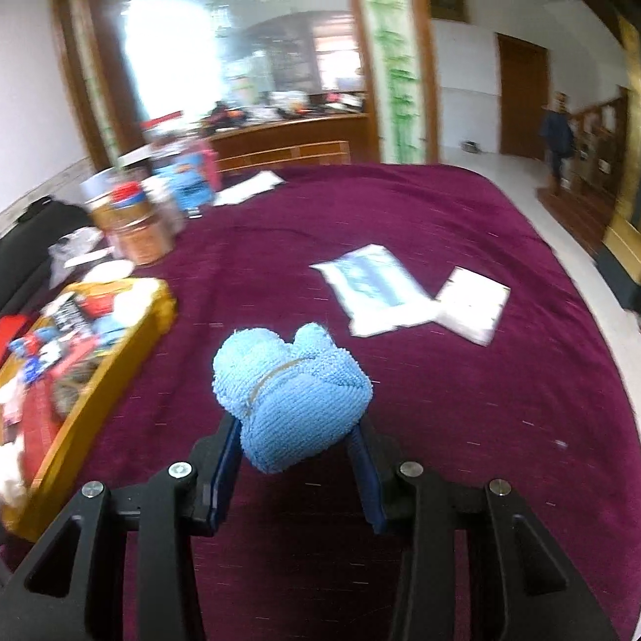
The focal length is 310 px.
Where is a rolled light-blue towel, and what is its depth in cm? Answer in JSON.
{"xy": [293, 390], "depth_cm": 9.8}
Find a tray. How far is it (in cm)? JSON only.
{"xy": [66, 409], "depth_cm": 22.4}
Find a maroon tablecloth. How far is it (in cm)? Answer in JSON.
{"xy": [445, 405], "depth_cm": 21.1}
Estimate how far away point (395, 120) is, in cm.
104.7
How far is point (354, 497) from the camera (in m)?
0.18
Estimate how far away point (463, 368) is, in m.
0.23
